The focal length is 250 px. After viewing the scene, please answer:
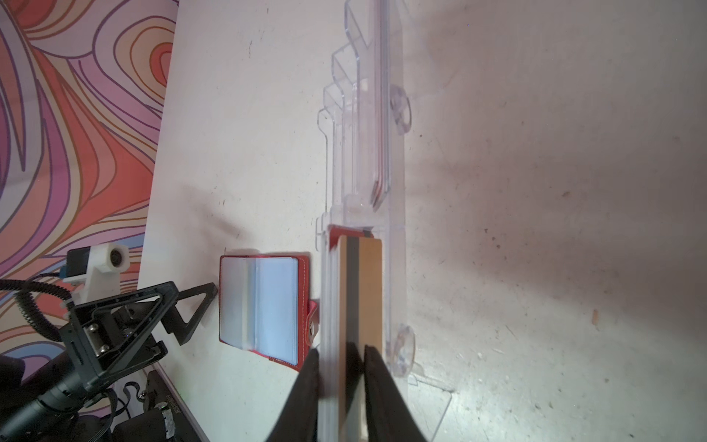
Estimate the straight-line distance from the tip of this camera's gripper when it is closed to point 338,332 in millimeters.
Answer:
19

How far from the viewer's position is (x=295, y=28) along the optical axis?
285 millimetres

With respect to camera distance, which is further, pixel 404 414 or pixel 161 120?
pixel 161 120

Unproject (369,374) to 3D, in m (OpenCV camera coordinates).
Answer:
(0.009, 0.045, 0.077)

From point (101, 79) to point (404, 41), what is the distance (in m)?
0.604

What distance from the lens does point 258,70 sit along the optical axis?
323mm

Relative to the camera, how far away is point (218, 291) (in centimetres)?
33.2

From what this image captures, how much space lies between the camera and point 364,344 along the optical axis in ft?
0.287

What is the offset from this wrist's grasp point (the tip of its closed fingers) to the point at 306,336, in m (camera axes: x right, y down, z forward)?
(-0.030, 0.053, 0.140)

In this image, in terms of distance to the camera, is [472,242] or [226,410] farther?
[226,410]

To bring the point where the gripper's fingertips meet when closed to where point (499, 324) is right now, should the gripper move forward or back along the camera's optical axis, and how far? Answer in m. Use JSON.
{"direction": "forward", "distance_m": 0.056}

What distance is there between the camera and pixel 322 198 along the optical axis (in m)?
0.241

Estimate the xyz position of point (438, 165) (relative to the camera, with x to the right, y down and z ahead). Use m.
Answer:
(0.071, -0.037, 0.179)

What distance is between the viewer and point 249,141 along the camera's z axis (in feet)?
1.057

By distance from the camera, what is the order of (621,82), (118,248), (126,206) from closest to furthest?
1. (621,82)
2. (118,248)
3. (126,206)

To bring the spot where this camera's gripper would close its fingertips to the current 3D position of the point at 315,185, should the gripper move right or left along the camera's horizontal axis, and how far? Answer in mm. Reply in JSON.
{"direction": "left", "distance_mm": 23}

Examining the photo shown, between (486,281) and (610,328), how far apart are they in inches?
2.19

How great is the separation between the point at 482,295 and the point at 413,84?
0.154 meters

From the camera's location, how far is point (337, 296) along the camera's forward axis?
86mm

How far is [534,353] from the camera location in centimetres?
13.9

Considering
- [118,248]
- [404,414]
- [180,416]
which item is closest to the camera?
[404,414]

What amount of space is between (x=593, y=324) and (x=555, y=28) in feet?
0.513

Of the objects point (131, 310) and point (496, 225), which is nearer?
point (496, 225)

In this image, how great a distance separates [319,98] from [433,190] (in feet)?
0.494

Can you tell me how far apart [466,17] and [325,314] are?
0.209 m

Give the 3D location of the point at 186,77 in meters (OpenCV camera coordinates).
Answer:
(-0.287, -0.252, 0.465)

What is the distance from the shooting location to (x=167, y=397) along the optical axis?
393 millimetres
